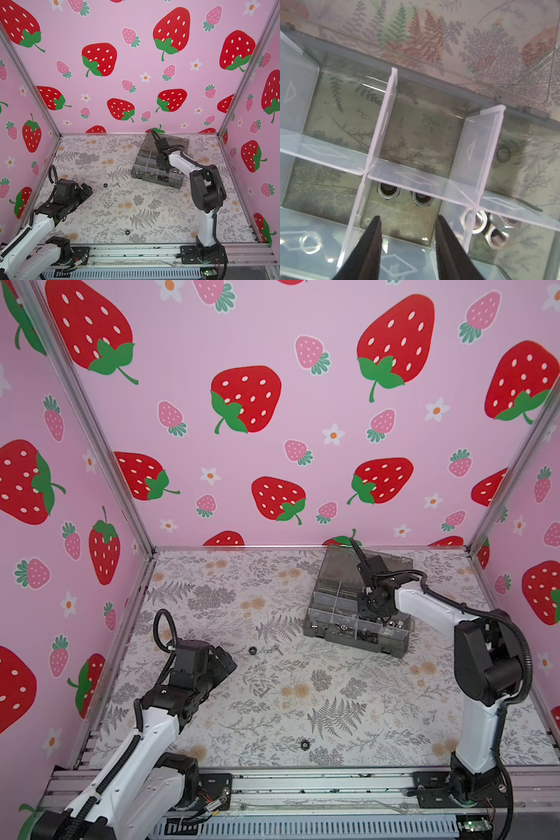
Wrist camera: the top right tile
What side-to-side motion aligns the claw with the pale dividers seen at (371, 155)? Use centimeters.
left by 2.3 centimetres
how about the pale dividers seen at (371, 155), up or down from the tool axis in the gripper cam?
up
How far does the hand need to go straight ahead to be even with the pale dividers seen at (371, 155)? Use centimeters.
1.8 centimetres
